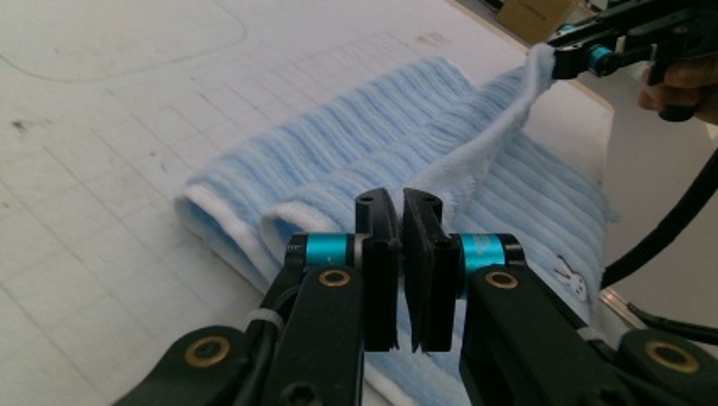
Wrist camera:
[INFO] measured distance the surface at 217,237 to the surface at 126,320 (metres): 0.043
[INFO] camera distance difference the surface at 217,237 vs the surface at 454,247 (metres): 0.074
[INFO] the surface at 126,320 depth (from camera) (metres): 0.126
[INFO] the surface at 139,312 distance from the surface at 454,247 (metres): 0.114
[INFO] viewer distance to the surface at 2,212 (metres): 0.134
[INFO] the surface at 139,312 distance to camera (metres): 0.129
[INFO] viewer distance to the surface at 114,149 (metres): 0.167
[INFO] depth to the surface at 110,374 (metres): 0.115
